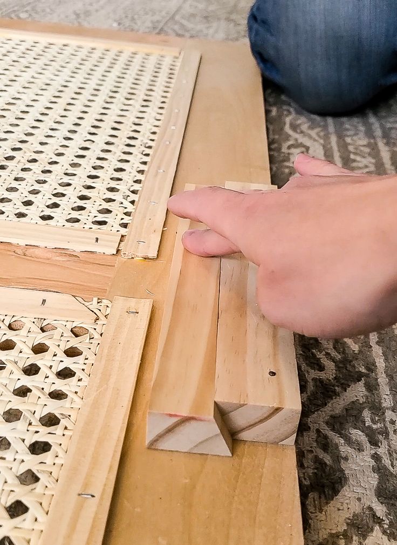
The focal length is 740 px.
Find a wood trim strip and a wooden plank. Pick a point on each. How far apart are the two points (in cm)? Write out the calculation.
Wood trim strip: at (187, 358), depth ≈ 45.8 cm
Wooden plank: at (254, 358), depth ≈ 45.9 cm
Difference in the image plane ≈ 4.1 cm
Depth difference = 45.9 − 45.8 = 0.1 cm
Total distance = √(difference in the image plane² + depth difference²) = √(4.1² + 0.1²) = 4.1 cm
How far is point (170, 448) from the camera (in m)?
0.445
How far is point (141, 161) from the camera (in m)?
0.678
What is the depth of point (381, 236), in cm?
38.6
